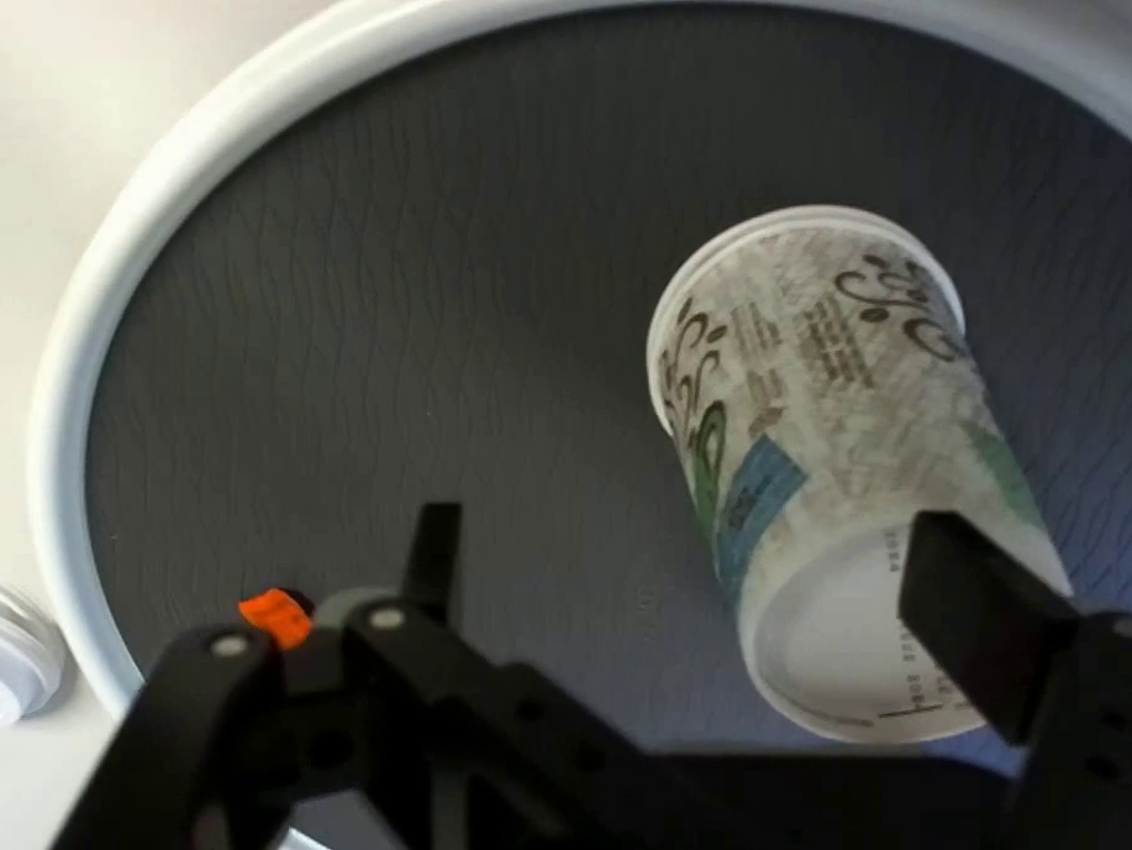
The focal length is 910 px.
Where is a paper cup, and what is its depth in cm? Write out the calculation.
Location: (857, 409)
Edges: (705, 533), (996, 424)
Span in pixels = sqrt((996 - 705)^2 + (533 - 424)^2) = 311 px
Physical span ≈ 6.4 cm
Depth = focal length * physical span / span in pixels = 910 * 6.4 / 311 = 18.7 cm
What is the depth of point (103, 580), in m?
0.36
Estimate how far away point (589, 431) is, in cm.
30.1
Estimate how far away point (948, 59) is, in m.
0.23
